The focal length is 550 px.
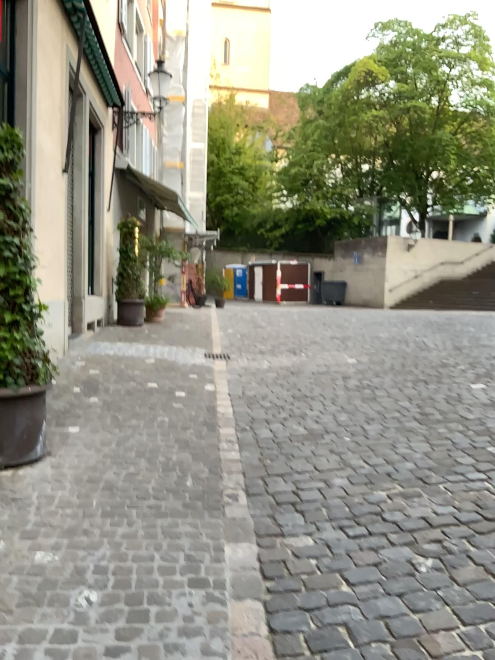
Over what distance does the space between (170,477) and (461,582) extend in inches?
71.7

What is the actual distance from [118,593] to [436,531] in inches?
63.9

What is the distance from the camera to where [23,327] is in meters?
3.64

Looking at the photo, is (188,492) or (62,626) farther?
(188,492)

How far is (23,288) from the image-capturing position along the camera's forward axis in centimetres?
365

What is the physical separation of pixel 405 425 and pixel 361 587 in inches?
97.9

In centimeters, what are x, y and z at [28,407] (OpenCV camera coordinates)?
(-143, 52, 361)

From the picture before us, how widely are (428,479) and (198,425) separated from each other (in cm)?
190

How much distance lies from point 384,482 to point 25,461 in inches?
91.3

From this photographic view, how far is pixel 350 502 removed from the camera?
3258 mm

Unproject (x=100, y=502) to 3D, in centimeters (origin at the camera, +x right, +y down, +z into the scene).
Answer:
(-83, 98, 311)

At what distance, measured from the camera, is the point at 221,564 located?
2582 mm

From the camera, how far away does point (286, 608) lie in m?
2.28

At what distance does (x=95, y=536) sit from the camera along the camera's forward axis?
2738 mm

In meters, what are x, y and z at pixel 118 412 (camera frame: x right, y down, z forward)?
(-1.13, 0.73, 4.81)

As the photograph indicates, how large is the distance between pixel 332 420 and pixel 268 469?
128 cm

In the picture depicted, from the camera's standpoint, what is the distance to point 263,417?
16.3 ft

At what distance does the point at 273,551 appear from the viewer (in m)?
2.71

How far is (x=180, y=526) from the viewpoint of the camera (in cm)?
291
